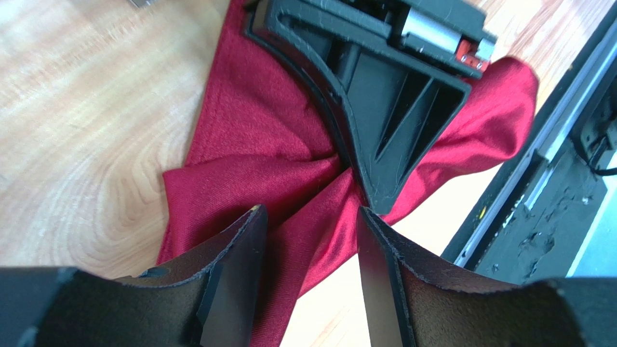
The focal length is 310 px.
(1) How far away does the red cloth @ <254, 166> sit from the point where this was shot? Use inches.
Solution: Estimated at 6.3 inches.
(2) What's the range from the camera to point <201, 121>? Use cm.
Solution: It's 14.8 centimetres away.
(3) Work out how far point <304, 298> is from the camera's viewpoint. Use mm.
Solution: Its depth is about 181 millimetres.
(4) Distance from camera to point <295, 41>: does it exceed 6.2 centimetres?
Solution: Yep.
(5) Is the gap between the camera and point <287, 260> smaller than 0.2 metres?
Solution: Yep.
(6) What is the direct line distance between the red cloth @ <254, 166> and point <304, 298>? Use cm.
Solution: roughly 8.2 centimetres
